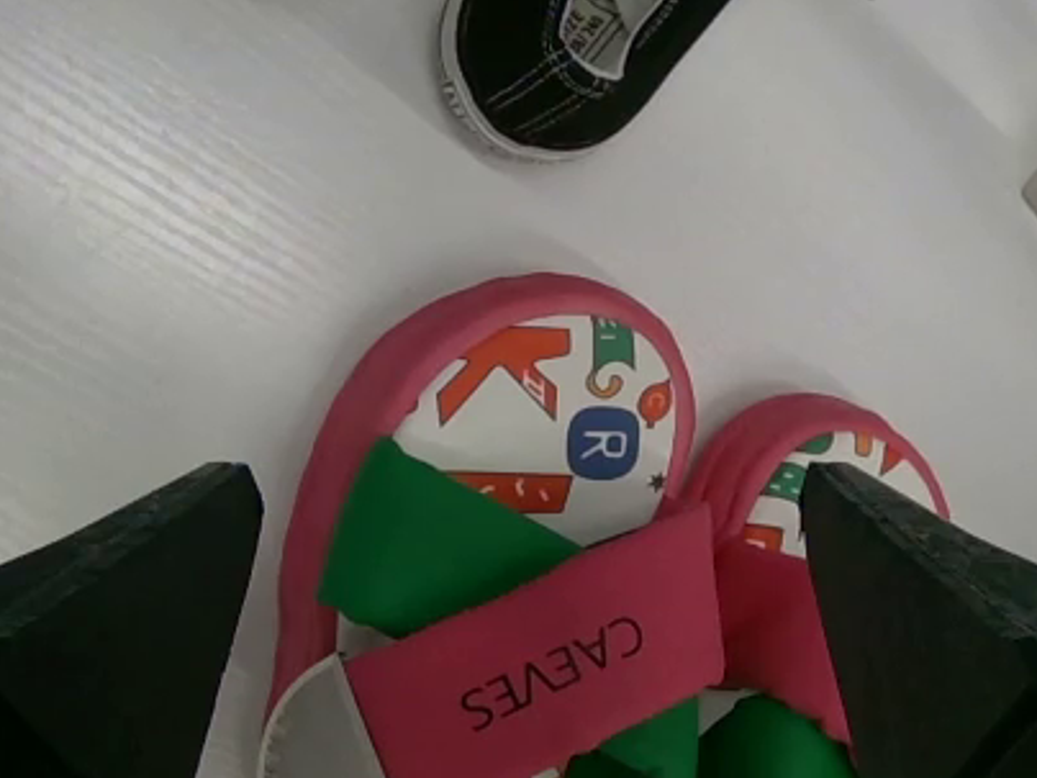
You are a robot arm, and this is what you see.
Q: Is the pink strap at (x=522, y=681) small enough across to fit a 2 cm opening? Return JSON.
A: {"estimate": false}
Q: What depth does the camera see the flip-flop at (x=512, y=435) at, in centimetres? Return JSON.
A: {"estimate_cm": 27.7}
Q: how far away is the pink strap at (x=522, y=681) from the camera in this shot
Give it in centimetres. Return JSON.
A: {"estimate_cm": 23.8}
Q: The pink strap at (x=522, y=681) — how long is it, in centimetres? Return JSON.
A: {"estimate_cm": 9.2}
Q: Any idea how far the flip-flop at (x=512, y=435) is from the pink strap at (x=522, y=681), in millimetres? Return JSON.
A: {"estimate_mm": 69}
